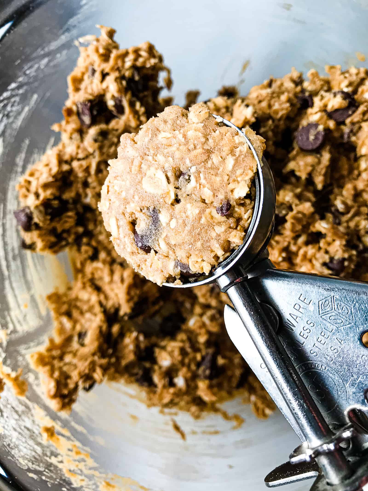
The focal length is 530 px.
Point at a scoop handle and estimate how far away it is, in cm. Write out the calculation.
Location: (284, 371)
Opposite edges: (229, 271), (343, 480)
Span in the image = √((343 − 229)² + (480 − 271)²) = 238 px
Real span ≈ 6.2 cm
Distance from the camera = focal length × real span ÷ span in the image = 530 × 6.2 ÷ 238 = 13.8 cm
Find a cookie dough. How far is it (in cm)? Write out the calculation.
Location: (180, 194)
Opposite edges: (146, 276), (212, 116)
Span in the image = √((212 − 146)² + (276 − 116)²) = 173 px
Real span ≈ 4.7 cm
Distance from the camera = focal length × real span ÷ span in the image = 530 × 4.7 ÷ 173 = 14.4 cm
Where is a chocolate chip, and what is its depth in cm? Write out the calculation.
Location: (148, 231)
Opposite edges: (141, 250), (157, 209)
Span in the image = √((157 − 141)² + (250 − 209)²) = 44 px
Real span ≈ 1.2 cm
Distance from the camera = focal length × real span ÷ span in the image = 530 × 1.2 ÷ 44 = 14.5 cm
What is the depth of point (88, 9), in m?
0.204
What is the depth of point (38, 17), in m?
0.200
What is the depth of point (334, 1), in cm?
20.5
